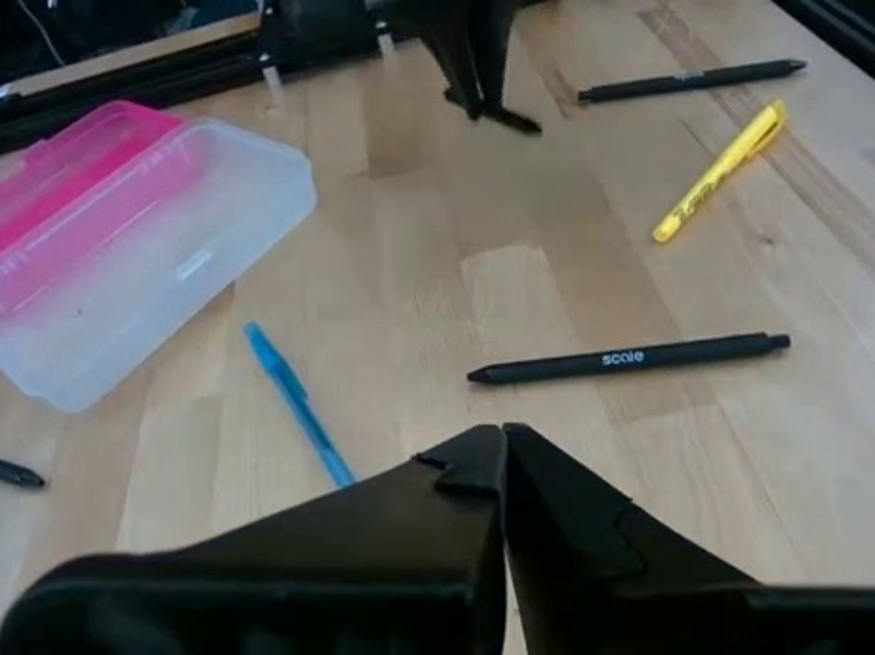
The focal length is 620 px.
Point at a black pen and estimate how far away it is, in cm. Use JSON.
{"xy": [755, 343], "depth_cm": 27.7}
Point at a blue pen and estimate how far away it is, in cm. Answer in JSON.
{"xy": [269, 355], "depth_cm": 33.7}
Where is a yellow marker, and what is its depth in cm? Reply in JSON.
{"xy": [765, 126], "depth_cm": 36.4}
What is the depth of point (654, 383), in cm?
28.3
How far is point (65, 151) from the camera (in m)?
0.51
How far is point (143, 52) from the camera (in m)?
0.64
